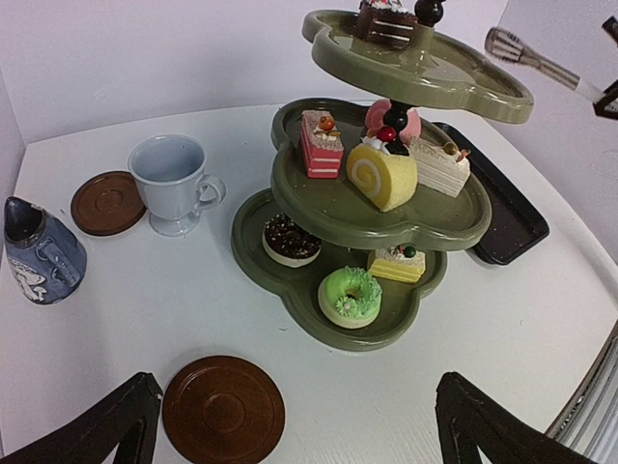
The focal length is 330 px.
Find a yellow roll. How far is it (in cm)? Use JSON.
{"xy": [387, 178], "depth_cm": 25.0}
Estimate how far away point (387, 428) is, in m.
0.272
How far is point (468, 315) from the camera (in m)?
0.377
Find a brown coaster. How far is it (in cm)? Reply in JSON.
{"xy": [108, 207], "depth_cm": 37.8}
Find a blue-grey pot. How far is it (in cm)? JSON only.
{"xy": [45, 256], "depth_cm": 25.1}
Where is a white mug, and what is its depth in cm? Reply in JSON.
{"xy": [166, 163], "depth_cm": 35.7}
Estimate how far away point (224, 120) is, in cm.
55.6
